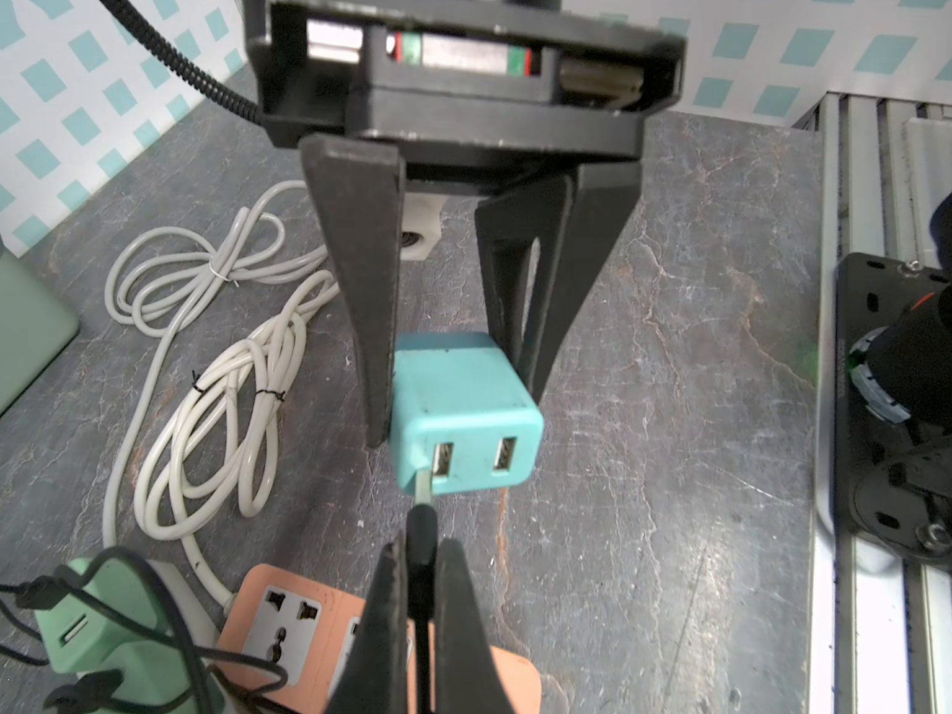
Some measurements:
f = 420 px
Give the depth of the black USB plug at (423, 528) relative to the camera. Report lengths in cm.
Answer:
The camera is 9.3 centimeters from the black USB plug at (423, 528).
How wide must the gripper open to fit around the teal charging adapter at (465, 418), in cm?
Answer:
Roughly 4.0 centimeters.
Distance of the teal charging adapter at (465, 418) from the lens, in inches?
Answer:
Maybe 4.2 inches.
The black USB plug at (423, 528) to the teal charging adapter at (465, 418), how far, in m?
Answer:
approx 0.028 meters
